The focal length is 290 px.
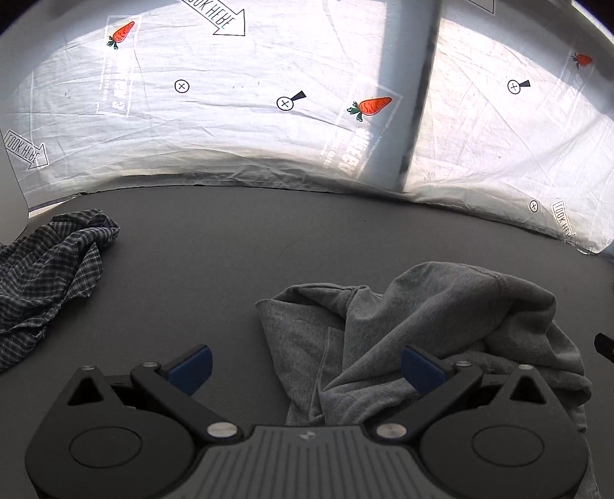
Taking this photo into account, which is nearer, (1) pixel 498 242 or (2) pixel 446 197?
(1) pixel 498 242

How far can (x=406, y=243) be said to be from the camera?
1.363 ft

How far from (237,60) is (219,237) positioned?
12.00 inches

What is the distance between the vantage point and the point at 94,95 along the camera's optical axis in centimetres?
36.5

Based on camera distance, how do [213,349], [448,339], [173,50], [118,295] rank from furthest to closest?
[173,50]
[118,295]
[213,349]
[448,339]

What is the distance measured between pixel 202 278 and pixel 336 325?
6.83 inches

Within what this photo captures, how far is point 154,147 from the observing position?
0.482 meters

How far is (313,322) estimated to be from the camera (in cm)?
26.0

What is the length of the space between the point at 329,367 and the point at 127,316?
0.228 metres

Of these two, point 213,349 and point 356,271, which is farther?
point 356,271

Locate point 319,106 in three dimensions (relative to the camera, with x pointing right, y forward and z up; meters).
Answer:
(0.022, 0.423, 0.294)

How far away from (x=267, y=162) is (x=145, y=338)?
393 millimetres

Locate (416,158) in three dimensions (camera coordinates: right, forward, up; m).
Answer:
(0.199, 0.459, 0.220)

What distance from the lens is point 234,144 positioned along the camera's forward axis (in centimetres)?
49.2

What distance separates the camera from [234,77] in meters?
0.386

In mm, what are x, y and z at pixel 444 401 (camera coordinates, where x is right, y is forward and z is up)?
(40, 71, -35)

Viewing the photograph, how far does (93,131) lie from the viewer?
1.372ft

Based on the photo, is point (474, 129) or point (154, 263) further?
point (474, 129)

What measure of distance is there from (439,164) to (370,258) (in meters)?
0.259

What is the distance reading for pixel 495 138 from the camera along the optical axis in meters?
0.403

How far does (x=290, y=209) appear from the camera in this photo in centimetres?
45.8

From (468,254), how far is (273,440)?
0.455m

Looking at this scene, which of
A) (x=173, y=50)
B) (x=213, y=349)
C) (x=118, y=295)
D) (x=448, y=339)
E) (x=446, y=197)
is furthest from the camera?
(x=446, y=197)
